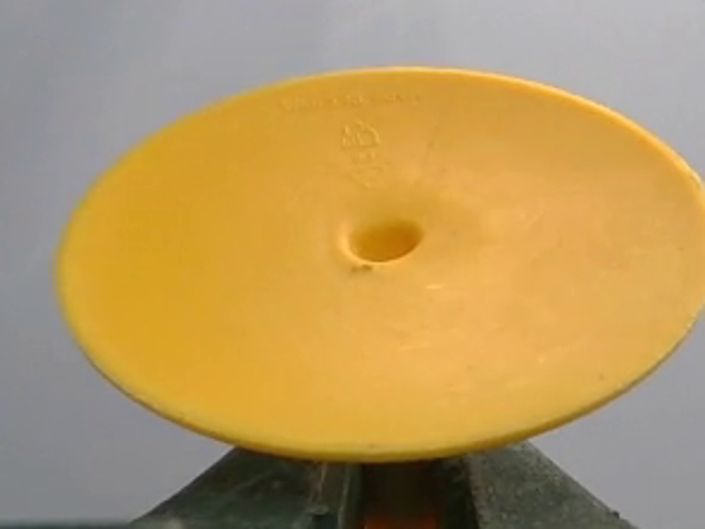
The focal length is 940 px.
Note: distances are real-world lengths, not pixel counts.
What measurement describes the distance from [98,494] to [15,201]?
0.708 feet

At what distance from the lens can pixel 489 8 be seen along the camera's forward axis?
0.69m

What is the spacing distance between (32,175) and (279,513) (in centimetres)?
64.0

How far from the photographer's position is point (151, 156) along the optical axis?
0.12 metres

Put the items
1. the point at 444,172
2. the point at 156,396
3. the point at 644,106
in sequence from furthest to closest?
the point at 644,106 > the point at 444,172 > the point at 156,396

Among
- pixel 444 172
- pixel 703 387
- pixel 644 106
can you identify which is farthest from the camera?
pixel 644 106

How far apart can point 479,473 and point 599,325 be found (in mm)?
19

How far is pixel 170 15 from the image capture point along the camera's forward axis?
2.334 feet

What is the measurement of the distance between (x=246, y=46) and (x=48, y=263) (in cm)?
21.1

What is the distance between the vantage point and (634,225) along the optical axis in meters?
0.10

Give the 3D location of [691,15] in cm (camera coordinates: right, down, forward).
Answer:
(25.3, -18.5, 67.6)

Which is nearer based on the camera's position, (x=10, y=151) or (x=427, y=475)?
(x=427, y=475)

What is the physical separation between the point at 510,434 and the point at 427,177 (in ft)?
0.14

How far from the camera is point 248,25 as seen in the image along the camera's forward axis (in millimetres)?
703

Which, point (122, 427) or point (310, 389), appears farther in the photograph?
point (122, 427)

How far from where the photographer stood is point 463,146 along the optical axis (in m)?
0.12

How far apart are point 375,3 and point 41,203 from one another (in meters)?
0.28

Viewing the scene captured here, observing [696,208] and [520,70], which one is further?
[520,70]

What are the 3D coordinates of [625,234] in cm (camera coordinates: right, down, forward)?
(3.1, -0.3, 10.3)

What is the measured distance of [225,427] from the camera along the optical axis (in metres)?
0.09

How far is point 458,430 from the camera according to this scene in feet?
0.28

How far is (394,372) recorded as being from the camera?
9.3 cm

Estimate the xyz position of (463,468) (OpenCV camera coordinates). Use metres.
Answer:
(0.012, 0.021, 0.097)
